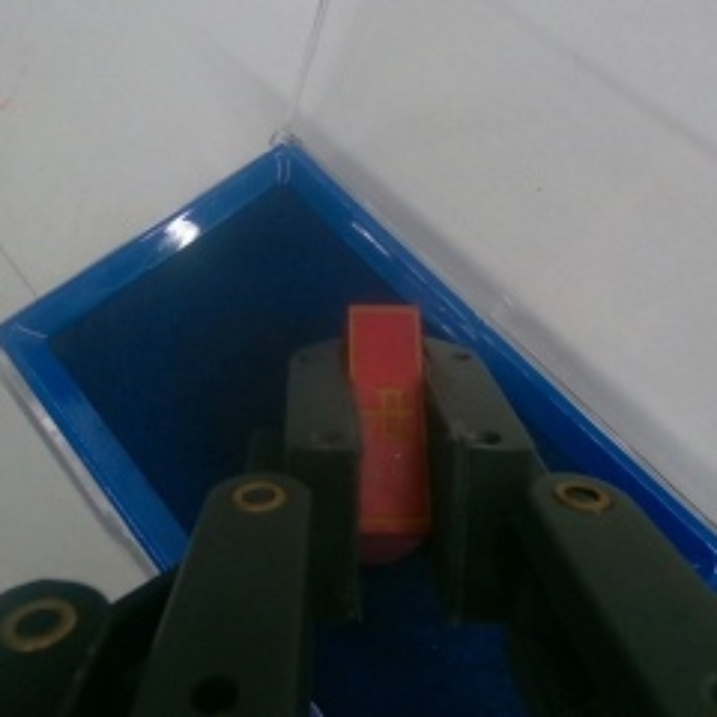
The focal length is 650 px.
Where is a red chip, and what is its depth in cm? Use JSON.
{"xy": [386, 434], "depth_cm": 9.1}
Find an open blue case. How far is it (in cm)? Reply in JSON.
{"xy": [82, 392], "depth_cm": 13.3}
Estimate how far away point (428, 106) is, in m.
0.187
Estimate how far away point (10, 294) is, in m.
0.161
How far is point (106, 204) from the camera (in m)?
0.173
